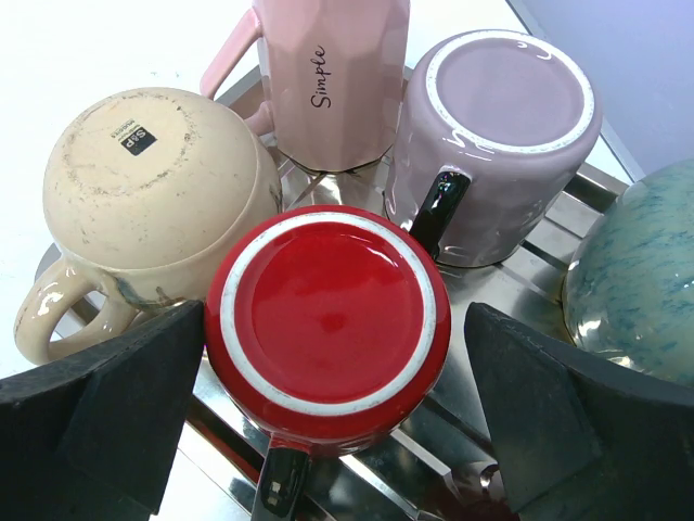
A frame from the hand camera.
<question>From this vantage point, how far off is point x=90, y=49 (cm)? No need to be exact.</question>
<answer>31</answer>
<question>From this vantage point, how far off is point x=667, y=322 (cm)? No need to be exact.</question>
<answer>16</answer>
<question>From this vantage point, how far off is point x=588, y=333 (cm)? No need to be exact.</question>
<answer>20</answer>
<question>From this vantage point, how far off is point x=270, y=302 (cm)? No need to be exact.</question>
<answer>13</answer>
<question>From this vantage point, how far off is point x=659, y=21 (cm)? No need to be exact.</question>
<answer>27</answer>
